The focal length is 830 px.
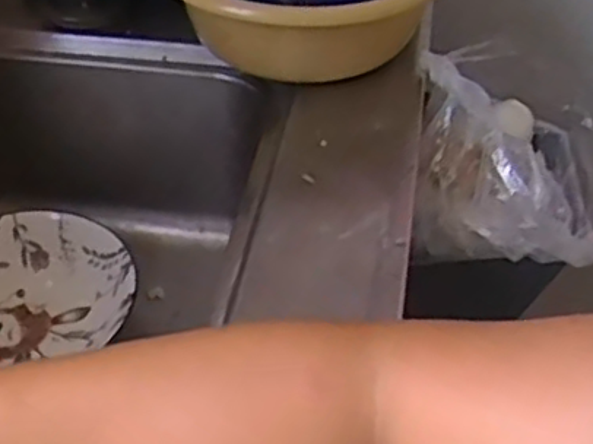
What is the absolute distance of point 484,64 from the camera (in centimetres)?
68.5

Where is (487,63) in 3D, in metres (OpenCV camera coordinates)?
(0.155, -0.129, 0.684)

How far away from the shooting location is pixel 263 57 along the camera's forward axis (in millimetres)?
628

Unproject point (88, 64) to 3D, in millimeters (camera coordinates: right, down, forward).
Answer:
(-179, -135, 703)

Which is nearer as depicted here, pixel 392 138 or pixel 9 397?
pixel 9 397

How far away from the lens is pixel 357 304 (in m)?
0.498

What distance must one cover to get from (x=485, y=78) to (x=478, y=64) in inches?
0.98

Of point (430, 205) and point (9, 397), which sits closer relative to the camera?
point (9, 397)

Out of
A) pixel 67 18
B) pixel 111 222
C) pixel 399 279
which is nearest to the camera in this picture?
pixel 399 279

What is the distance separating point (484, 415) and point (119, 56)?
48.3 cm

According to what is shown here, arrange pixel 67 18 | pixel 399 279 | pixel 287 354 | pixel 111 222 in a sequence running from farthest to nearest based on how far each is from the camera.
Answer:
pixel 111 222
pixel 67 18
pixel 399 279
pixel 287 354

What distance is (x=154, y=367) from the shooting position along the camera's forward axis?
0.368 m

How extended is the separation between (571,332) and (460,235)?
278 mm

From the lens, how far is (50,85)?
72.1 cm

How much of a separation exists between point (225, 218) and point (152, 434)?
17.10 inches

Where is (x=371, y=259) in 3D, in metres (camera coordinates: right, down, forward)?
(0.046, 0.023, 0.517)

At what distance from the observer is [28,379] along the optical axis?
1.231ft

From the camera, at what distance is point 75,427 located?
367 millimetres

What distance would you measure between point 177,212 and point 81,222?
0.326ft

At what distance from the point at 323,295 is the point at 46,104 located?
367mm

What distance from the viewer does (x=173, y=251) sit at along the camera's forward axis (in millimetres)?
777

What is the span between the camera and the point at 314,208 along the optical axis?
0.552 metres

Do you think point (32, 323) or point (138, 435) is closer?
point (138, 435)
